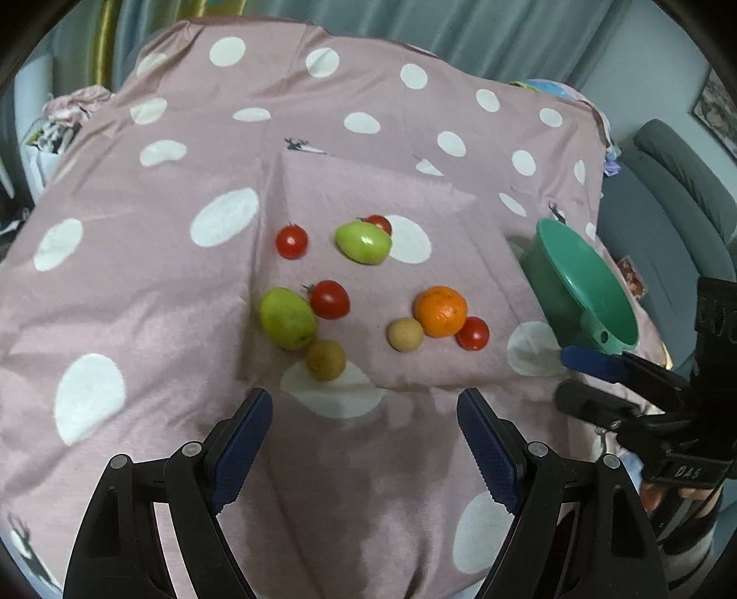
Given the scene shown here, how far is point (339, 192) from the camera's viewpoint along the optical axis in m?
0.29

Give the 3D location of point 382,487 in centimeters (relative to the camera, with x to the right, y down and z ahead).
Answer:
(0.9, 9.9, 14.1)

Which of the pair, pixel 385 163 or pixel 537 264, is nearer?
pixel 537 264

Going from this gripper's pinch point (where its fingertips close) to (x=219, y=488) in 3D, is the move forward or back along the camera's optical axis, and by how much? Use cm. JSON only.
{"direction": "back", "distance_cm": 7.2}

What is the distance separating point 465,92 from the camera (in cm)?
48.3

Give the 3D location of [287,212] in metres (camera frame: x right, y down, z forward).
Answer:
(-0.076, -0.100, 0.257)

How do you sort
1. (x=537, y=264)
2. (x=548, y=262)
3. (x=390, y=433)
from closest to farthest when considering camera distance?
(x=390, y=433), (x=548, y=262), (x=537, y=264)

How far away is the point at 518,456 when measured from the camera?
66mm

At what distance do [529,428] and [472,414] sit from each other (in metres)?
0.14

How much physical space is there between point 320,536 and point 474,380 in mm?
167

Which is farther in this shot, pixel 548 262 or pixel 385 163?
pixel 385 163

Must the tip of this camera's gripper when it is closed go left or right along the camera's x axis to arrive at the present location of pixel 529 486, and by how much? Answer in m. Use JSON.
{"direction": "right", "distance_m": 0.045}

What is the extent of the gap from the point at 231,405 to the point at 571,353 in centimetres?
21.9

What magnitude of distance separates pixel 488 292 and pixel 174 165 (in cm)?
38.8

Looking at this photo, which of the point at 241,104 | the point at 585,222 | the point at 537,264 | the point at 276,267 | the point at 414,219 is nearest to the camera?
the point at 276,267

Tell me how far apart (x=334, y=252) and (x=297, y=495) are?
0.20 meters

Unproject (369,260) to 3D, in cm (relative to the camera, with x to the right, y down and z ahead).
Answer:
(0.3, -4.8, 24.7)

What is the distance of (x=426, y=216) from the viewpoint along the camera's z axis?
329mm

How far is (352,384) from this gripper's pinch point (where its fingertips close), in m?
0.06

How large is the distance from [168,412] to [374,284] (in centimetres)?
19.0

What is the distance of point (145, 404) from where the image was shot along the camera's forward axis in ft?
0.41

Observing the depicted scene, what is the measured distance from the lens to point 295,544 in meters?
0.11

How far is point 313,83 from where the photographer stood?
403 mm

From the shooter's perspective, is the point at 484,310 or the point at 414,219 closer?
the point at 484,310

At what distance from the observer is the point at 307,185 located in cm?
27.9

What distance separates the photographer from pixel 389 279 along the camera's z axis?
257mm

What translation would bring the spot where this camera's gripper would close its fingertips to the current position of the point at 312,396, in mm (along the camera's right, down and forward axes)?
(-29, 9, 16)
